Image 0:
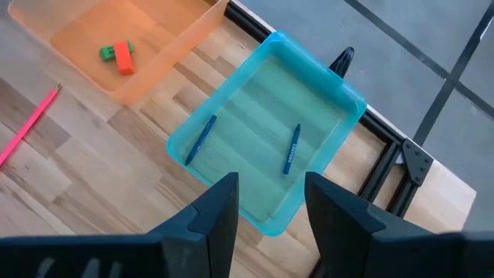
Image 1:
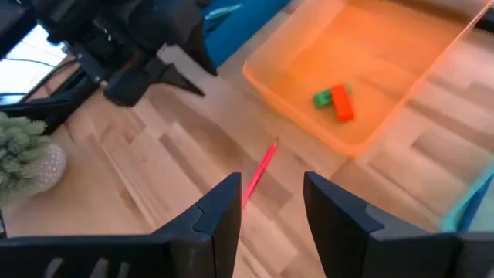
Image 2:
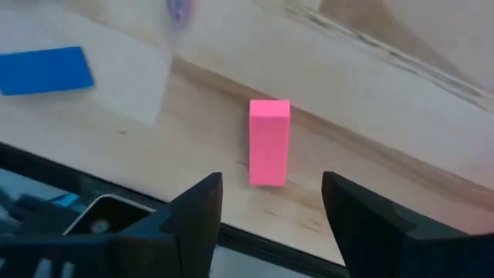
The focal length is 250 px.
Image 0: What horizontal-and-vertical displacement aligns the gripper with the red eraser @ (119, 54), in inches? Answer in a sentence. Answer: Go 8.6 inches left and 1.7 inches up.
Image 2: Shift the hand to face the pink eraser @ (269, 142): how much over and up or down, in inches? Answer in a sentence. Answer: The offset is 0.0 inches left and 0.3 inches up.
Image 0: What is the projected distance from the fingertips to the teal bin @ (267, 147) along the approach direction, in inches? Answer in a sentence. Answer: The teal bin @ (267, 147) is 11.1 inches ahead.
